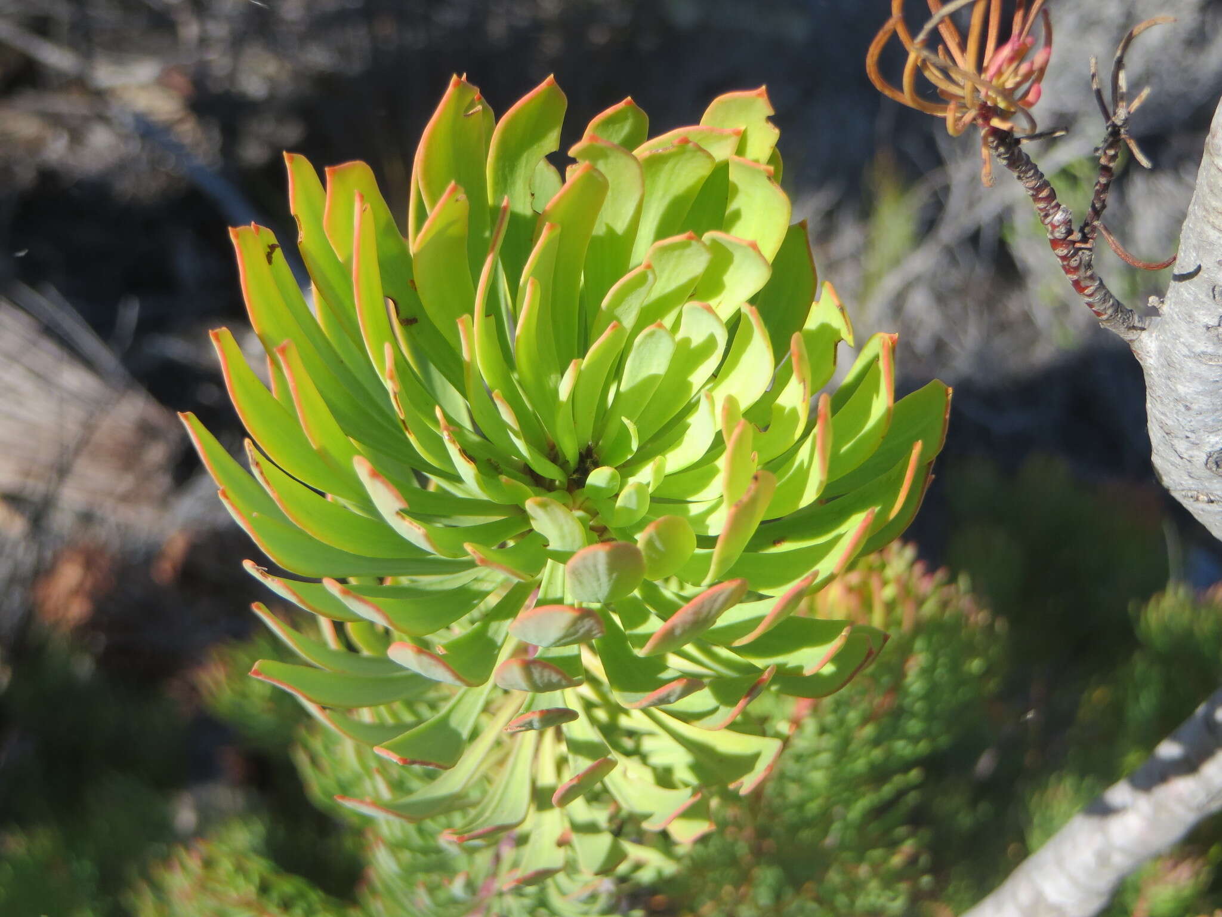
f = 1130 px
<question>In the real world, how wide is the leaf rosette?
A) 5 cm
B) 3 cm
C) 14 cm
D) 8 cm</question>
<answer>C</answer>
